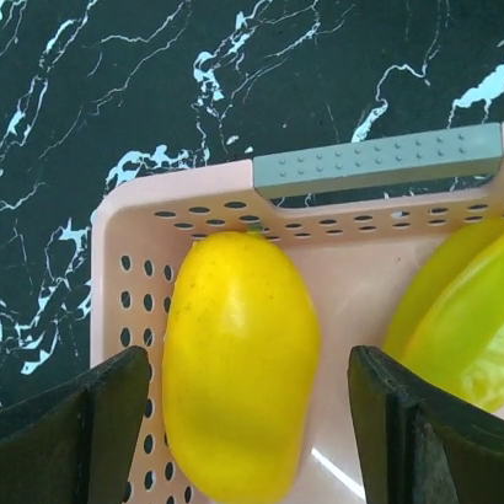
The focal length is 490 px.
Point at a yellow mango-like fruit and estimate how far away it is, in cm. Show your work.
Location: (240, 363)
Edges: (213, 499), (262, 237)
Size in pixels = sqrt((262 - 213)**2 + (499 - 237)**2) = 267 px
Actual size ~ 10.9 cm
Distance from the camera = focal length * actual size / size in pixels = 490 * 10.9 / 267 = 20.0 cm
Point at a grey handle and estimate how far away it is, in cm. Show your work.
Location: (380, 161)
Edges: (254, 175), (502, 148)
Size in pixels = sqrt((502 - 254)**2 + (175 - 148)**2) = 249 px
Actual size ~ 7.7 cm
Distance from the camera = focal length * actual size / size in pixels = 490 * 7.7 / 249 = 15.2 cm
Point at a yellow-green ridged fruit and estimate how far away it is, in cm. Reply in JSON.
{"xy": [494, 314], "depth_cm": 16.9}
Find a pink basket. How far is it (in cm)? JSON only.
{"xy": [139, 309], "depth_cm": 20.1}
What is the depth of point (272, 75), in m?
0.26
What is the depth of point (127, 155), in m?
0.28
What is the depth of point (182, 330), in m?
0.19
